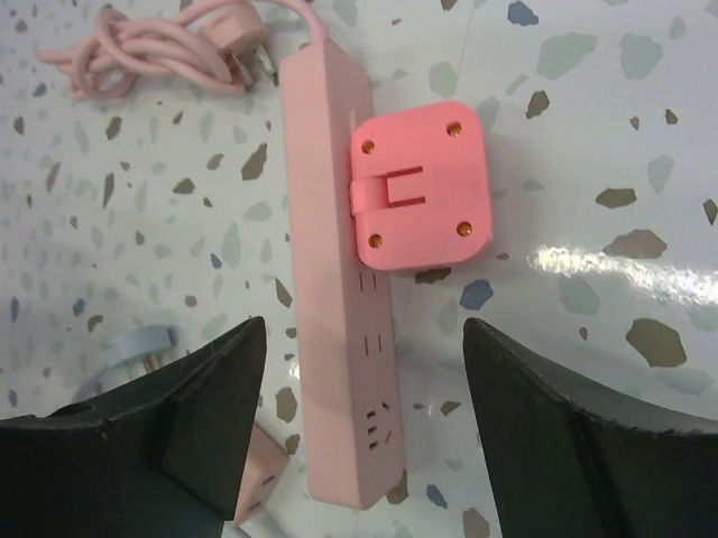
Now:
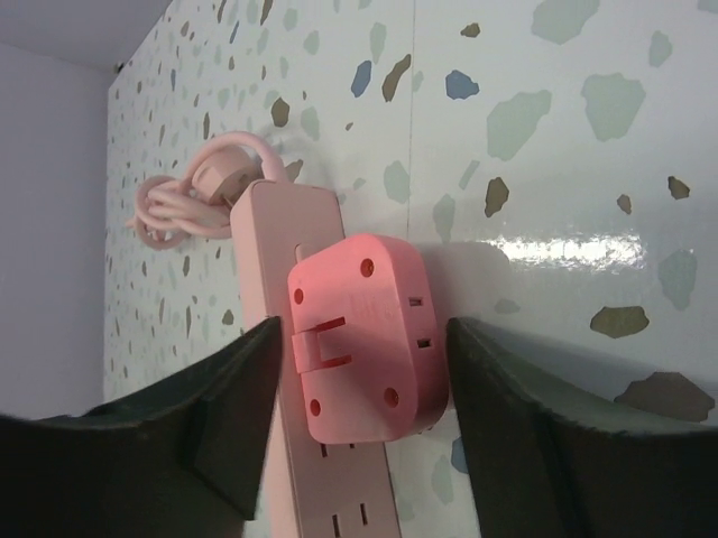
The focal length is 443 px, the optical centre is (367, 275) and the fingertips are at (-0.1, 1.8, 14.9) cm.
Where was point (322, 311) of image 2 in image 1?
[396, 160]
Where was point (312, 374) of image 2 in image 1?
[375, 213]
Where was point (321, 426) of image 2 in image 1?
[378, 254]
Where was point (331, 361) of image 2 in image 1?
[401, 202]
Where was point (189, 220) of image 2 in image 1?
[190, 65]
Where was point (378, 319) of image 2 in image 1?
[459, 171]
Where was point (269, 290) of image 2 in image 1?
[335, 140]
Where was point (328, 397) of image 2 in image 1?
[391, 231]
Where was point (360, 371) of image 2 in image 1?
[433, 209]
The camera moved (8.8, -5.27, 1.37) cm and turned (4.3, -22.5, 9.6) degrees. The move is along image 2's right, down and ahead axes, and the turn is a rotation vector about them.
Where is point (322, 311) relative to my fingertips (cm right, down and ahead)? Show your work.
Match in image 1: (396, 160)
Lens distortion: small
Corrected for the turn = (396, 160) rotated by (-4.3, 22.5, -9.6) degrees = (563, 166)
Disparity in x = 563 − 322 = 241 px
Pixels from centre = 563 − 367 = 196 px
Depth = (focal length × move right − pixels from centre × move ahead) / disparity = (443 × 8.8 − 196 × 1.37) / 241 = (3898.4 − 268.52) / 241 = 3629.88 / 241 = 15.1 cm
Right of the camera = (x − centre x) × depth / focal length = (322 − 367) × 15.1 / 443 = -1.5 cm
Down from the camera = (y − centre y) × depth / focal length = (311 − 275) × 15.1 / 443 = 1.2 cm
Offset = (right, down, depth) − fingertips = (-1.5, 1.2, 15.1) − (-0.1, 1.8, 14.9) = (-1.4, -0.6, 0.2) cm
Between the fingers? maybe
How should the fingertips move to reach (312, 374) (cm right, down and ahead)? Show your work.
Match in image 1: (375, 213)
Lens distortion: small
Corrected for the turn = (375, 213) rotated by (-4.3, 22.5, -9.6) degrees = (549, 227)
Disparity in x = 549 − 312 = 237 px
Pixels from centre = 549 − 367 = 182 px
Depth = (focal length × move right − pixels from centre × move ahead) / disparity = (443 × 8.8 − 182 × 1.37) / 237 = (3898.4 − 249.34) / 237 = 3649.06 / 237 = 15.4 cm
Right of the camera = (x − centre x) × depth / focal length = (312 − 367) × 15.4 / 443 = -1.9 cm
Down from the camera = (y − centre y) × depth / focal length = (374 − 275) × 15.4 / 443 = 3.4 cm
Offset = (right, down, depth) − fingertips = (-1.9, 3.4, 15.4) − (-0.1, 1.8, 14.9) = (-1.8, 1.6, 0.5) cm
Between the fingers? maybe
